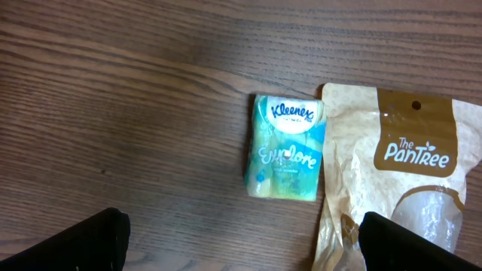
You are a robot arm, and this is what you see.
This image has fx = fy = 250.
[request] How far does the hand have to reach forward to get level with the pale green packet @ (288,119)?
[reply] 3.4 inches
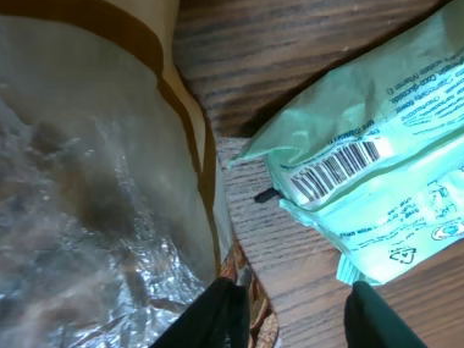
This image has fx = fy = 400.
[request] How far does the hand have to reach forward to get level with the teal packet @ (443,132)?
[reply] 1.0 inches
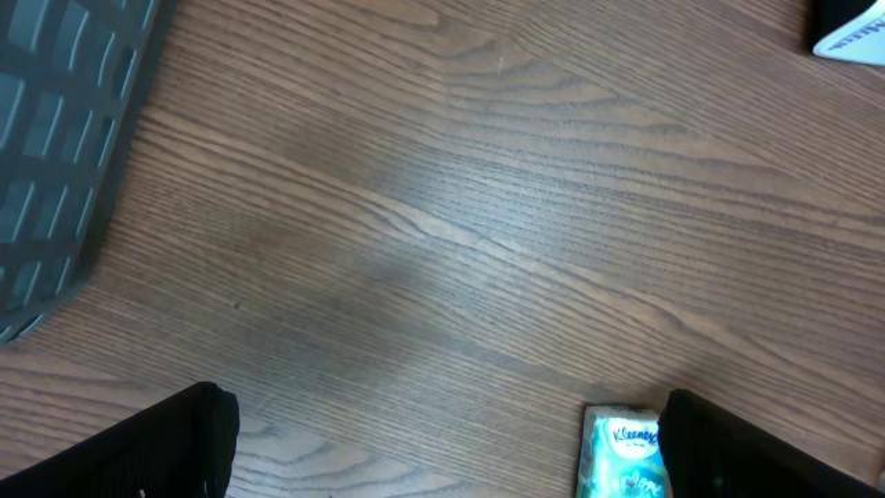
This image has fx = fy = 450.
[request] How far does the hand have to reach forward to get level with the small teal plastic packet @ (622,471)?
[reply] 5.0 inches
